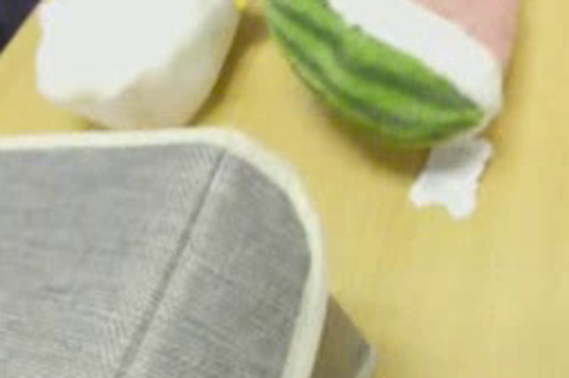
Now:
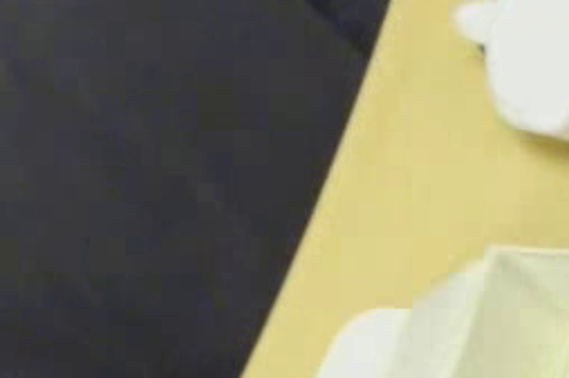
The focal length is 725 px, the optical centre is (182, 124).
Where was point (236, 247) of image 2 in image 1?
out of view
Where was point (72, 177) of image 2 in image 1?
out of view
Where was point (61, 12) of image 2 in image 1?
out of view
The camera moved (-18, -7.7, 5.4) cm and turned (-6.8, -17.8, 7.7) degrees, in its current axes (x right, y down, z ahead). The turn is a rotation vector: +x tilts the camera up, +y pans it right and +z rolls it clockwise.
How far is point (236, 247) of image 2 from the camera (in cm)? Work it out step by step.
Same point in image 1: out of view, so can't triangulate
Estimated depth ≈ 107.4 cm
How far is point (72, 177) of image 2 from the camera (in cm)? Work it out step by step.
Same point in image 1: out of view, so can't triangulate
Estimated depth ≈ 94.7 cm
